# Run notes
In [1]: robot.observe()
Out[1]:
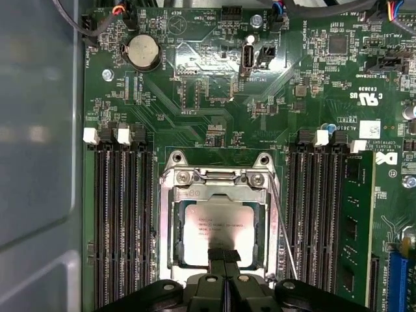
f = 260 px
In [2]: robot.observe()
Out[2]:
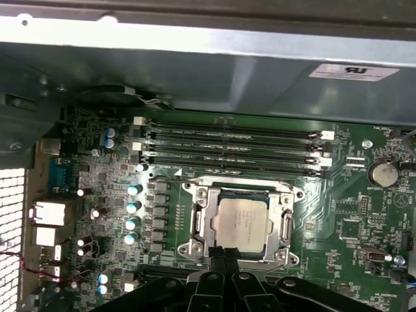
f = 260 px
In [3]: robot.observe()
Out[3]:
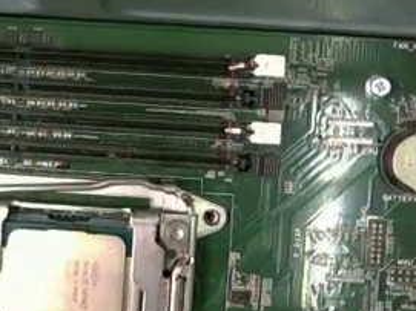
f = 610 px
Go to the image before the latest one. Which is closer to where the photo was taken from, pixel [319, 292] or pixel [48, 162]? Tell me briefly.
That's pixel [319, 292].
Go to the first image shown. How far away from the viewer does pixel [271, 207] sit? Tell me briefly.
Close to 16.4 centimetres.
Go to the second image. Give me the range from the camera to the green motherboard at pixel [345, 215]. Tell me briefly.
The green motherboard at pixel [345, 215] sits about 21.4 centimetres away.
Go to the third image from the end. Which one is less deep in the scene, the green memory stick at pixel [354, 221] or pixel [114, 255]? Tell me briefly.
The green memory stick at pixel [354, 221] is in front.
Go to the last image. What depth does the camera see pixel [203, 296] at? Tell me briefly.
20.8 centimetres, roughly.
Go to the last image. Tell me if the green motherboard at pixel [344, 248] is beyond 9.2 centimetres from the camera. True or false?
True
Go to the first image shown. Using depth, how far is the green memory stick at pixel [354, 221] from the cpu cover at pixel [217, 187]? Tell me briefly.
Roughly 8.0 centimetres in a straight line.
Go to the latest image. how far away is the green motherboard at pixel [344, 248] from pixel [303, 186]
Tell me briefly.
About 2.5 centimetres apart.
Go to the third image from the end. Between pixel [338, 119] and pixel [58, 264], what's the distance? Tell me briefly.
It comes to 19.4 centimetres.
